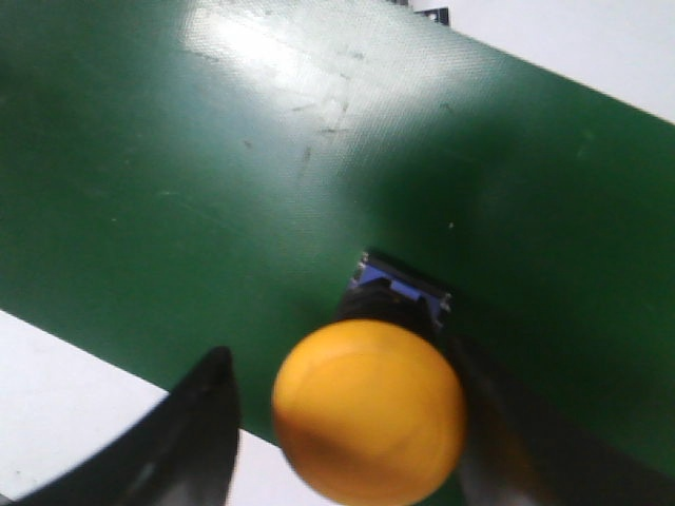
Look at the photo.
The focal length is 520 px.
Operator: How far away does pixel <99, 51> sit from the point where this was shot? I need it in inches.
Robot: 6.7 in.
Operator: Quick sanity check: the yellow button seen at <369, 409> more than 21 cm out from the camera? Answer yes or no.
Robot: No.
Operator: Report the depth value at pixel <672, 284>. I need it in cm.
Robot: Depth: 15.8 cm.
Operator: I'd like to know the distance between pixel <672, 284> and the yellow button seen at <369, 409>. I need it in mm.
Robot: It comes to 119 mm.
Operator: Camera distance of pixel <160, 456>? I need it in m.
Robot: The depth is 0.073 m.
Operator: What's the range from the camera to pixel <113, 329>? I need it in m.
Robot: The depth is 0.186 m.
